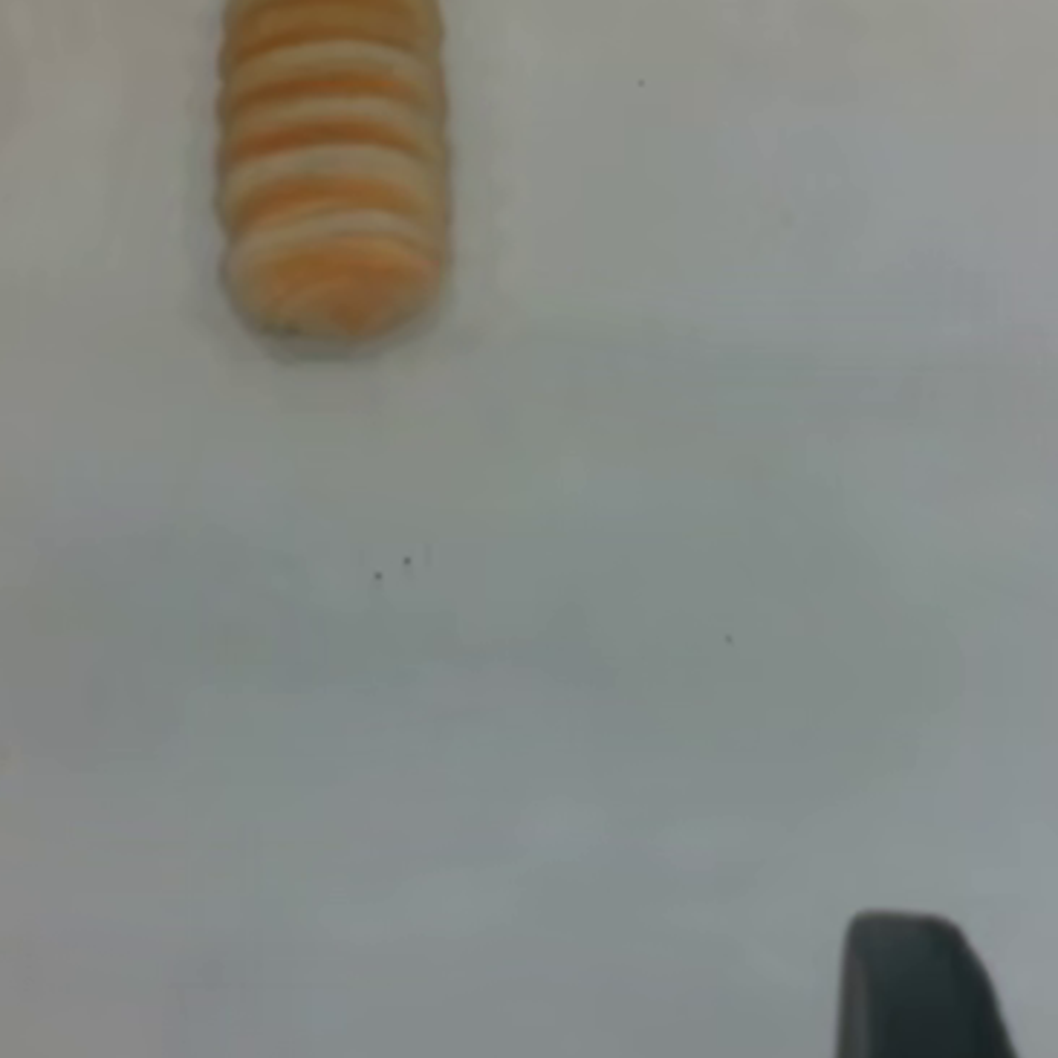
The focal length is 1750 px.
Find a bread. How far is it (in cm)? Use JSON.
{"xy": [330, 105], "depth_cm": 48.2}
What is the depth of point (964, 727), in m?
0.45
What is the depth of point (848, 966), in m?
0.42
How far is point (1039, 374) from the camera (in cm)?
49.8
